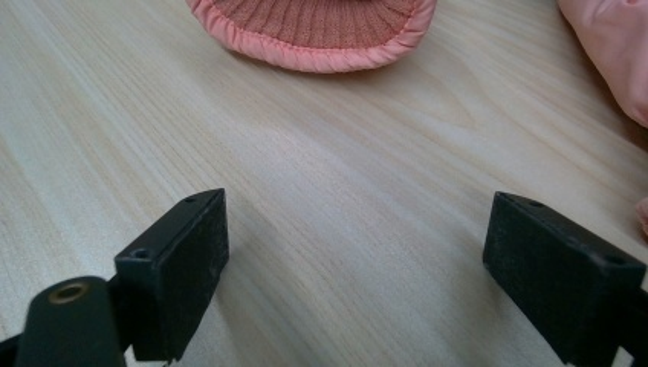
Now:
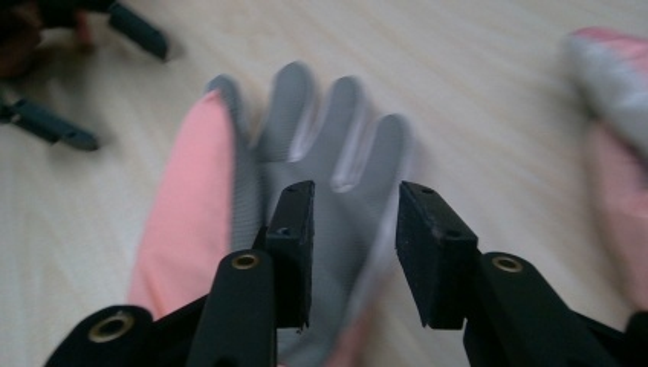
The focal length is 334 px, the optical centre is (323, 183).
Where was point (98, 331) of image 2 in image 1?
on the gripper
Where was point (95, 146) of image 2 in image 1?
moved
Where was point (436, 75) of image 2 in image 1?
out of view
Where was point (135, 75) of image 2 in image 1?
out of view
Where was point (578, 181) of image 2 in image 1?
[550, 35]
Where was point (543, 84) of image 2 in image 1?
out of view
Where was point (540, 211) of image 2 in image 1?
[517, 62]
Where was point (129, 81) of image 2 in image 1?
out of view
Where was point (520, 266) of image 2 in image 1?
on the gripper
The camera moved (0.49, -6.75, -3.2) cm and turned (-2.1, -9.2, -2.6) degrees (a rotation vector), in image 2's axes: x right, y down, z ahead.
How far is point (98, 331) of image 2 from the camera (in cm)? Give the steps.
Match in image 1: it moves with the camera, so can't triangulate
Estimated depth ≈ 5.4 cm
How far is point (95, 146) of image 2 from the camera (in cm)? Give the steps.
Match in image 1: it moved, so can't triangulate
Estimated depth ≈ 20.5 cm
